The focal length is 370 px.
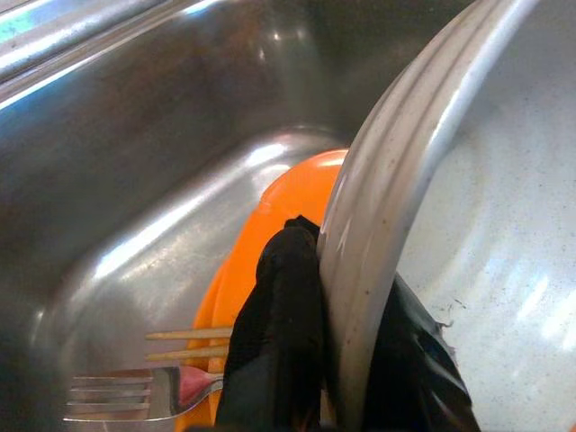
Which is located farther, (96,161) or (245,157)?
(245,157)

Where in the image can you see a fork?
(135,391)

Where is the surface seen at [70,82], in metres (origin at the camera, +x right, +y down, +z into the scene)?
(-0.152, -0.094, 0.249)

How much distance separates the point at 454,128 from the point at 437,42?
2.6 cm

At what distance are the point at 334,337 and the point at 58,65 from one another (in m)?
0.281

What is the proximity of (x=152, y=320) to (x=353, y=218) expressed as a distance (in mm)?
254

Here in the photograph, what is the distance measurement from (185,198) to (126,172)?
5.6 centimetres

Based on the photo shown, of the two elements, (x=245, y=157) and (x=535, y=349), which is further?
(x=245, y=157)

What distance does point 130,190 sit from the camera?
30.7 cm

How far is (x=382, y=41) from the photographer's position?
0.257 meters

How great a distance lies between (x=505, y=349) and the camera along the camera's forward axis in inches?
5.97

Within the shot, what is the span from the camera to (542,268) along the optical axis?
0.496 ft

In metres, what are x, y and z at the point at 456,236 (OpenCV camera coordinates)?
(0.066, 0.007, 0.147)

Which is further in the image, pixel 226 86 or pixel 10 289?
pixel 226 86

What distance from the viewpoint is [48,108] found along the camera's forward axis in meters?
0.247

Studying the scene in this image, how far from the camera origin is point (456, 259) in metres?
0.150

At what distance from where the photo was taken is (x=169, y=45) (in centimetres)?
27.3

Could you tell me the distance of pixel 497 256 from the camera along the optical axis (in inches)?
5.96
